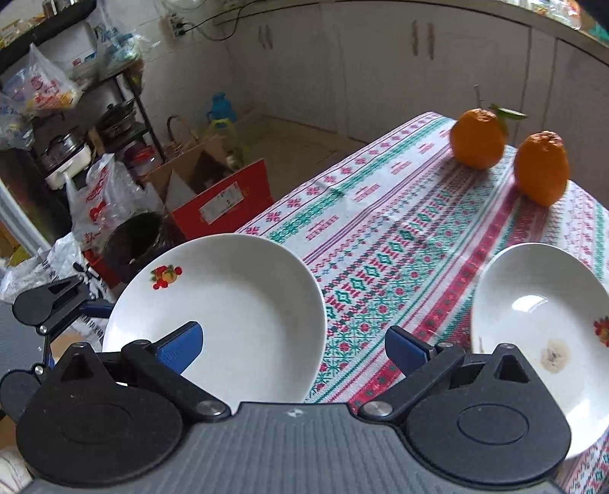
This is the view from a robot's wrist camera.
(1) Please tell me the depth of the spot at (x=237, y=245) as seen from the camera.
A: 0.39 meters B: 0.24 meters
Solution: B
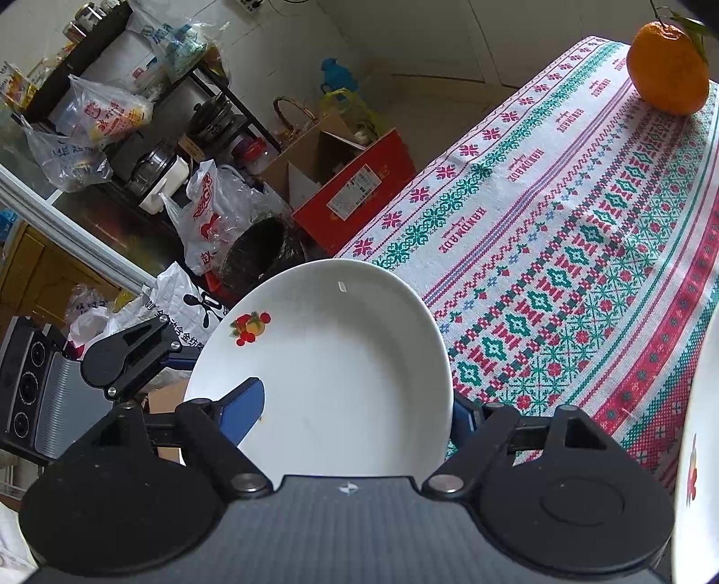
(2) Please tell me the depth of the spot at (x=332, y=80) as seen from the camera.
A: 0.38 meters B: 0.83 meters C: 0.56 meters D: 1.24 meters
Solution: D
